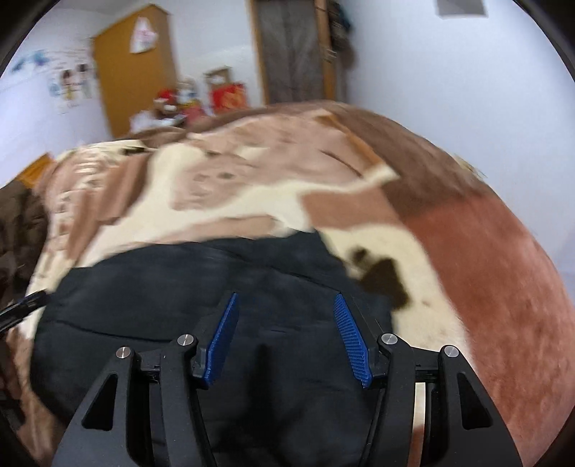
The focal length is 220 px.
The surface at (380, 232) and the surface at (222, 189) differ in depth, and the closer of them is the surface at (380, 232).
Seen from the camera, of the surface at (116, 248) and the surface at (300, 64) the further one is the surface at (300, 64).
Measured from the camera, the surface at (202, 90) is 200 centimeters away.
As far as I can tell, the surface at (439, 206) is 28 centimeters from the camera.
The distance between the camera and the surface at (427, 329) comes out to 18 centimeters.
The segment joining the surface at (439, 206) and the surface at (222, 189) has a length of 43 centimeters.
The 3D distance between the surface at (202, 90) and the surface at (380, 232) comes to 268 centimeters.
